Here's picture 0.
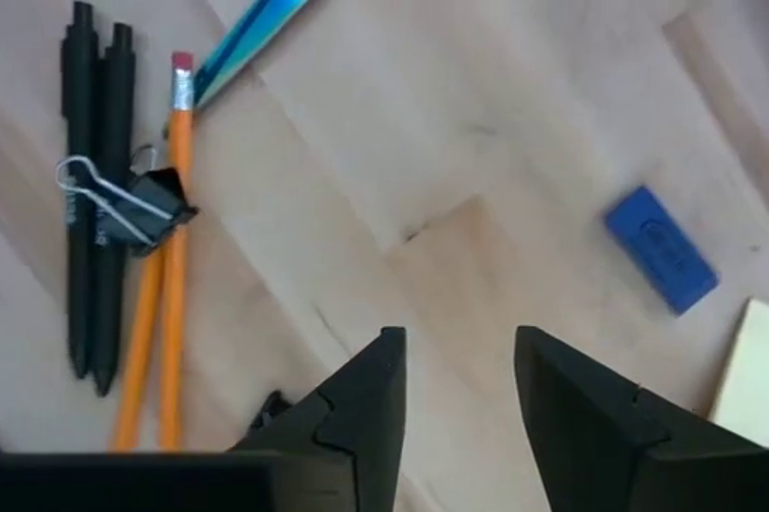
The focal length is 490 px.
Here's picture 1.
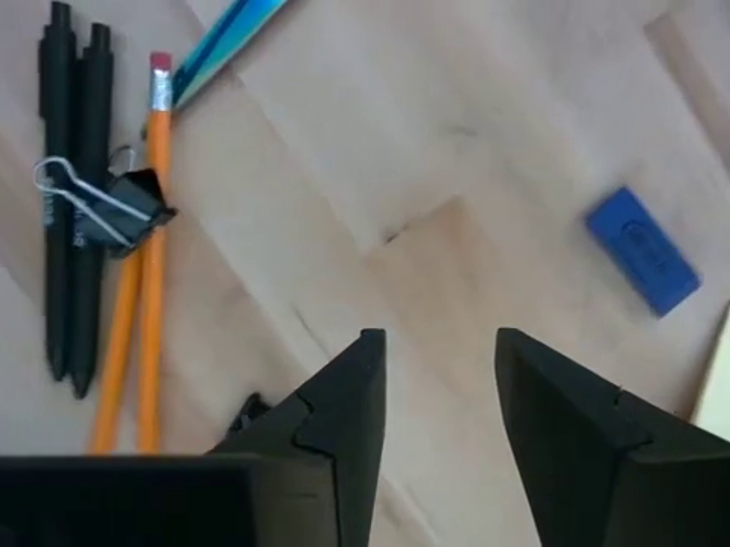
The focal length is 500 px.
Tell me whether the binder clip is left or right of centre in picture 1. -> left
